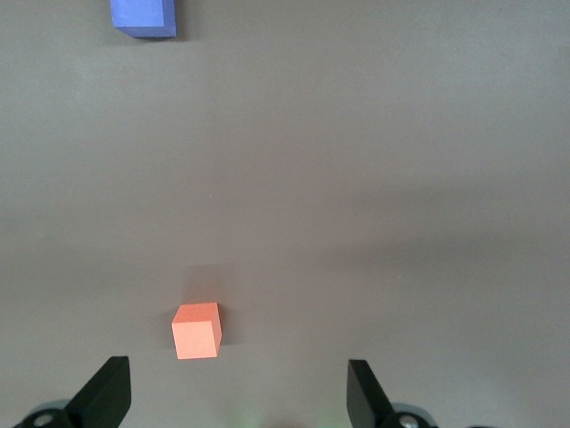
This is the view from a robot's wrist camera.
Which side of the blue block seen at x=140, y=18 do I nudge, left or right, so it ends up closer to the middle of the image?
left

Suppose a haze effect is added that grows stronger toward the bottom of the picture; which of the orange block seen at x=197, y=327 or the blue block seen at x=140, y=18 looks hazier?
the orange block

